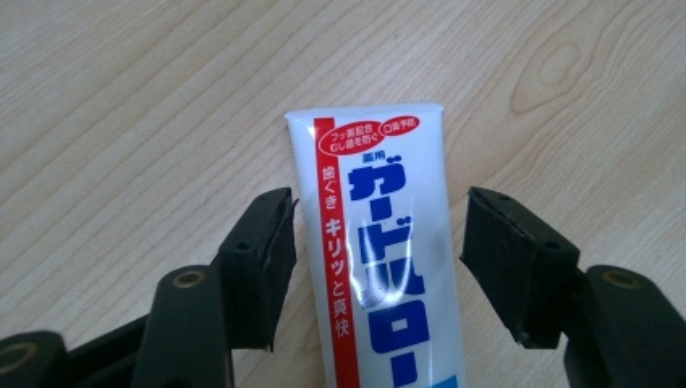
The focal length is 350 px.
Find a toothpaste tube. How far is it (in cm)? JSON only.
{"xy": [368, 149], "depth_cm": 12.6}
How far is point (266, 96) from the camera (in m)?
0.144
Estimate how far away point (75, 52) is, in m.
0.144
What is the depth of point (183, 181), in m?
0.137
